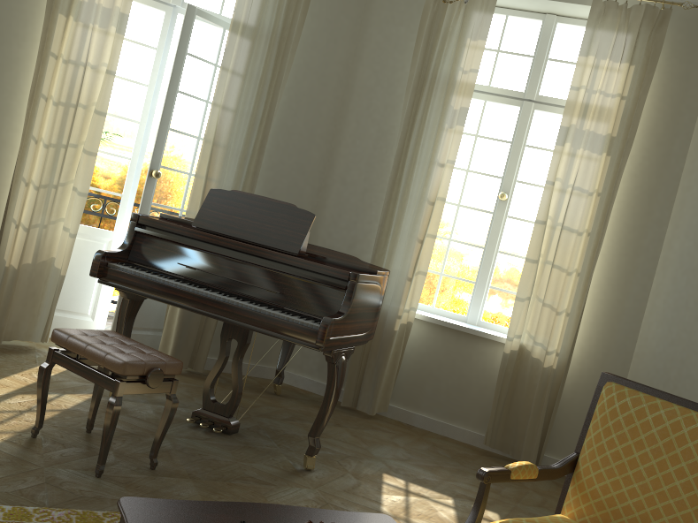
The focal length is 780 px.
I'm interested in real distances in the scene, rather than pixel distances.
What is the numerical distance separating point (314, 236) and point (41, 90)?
2.28 metres

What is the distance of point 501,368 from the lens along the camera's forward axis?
18.6 feet

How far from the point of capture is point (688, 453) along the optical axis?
2.61 meters

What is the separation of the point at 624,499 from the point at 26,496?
7.72ft

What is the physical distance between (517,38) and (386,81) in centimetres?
111

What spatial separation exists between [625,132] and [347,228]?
2.26 meters

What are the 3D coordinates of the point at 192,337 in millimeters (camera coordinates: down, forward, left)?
(579, 6047, 1195)

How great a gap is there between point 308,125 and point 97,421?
298 cm

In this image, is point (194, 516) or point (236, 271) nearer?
point (194, 516)

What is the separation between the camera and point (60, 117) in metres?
5.47

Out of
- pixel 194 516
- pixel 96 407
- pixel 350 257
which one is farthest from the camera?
pixel 350 257

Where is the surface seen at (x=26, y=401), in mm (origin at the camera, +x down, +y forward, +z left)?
(786, 4460, 1804)

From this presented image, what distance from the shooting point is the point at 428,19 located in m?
5.99

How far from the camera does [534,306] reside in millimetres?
5708

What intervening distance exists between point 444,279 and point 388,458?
6.05ft

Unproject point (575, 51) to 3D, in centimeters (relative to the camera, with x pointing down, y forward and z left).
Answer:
(-164, 609, -177)

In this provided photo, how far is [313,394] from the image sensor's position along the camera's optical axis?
20.8 ft

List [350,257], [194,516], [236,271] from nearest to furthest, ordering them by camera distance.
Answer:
[194,516] → [236,271] → [350,257]

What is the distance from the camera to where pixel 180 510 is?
224 cm

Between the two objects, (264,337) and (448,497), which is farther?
(264,337)

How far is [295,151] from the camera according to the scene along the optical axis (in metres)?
6.34

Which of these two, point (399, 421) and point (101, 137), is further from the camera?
point (399, 421)

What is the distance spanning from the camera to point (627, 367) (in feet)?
18.2
